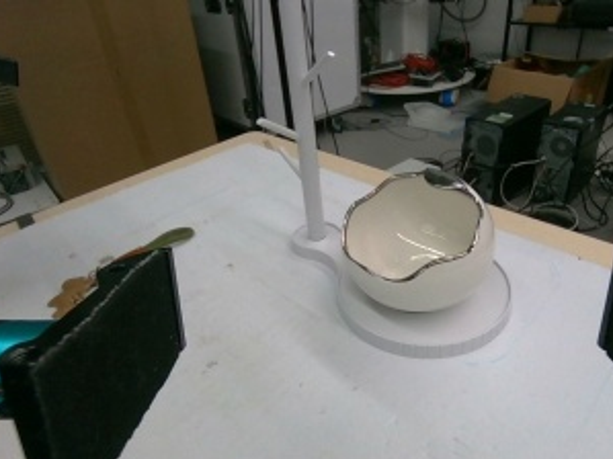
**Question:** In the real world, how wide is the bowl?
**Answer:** About 12.7 cm across.

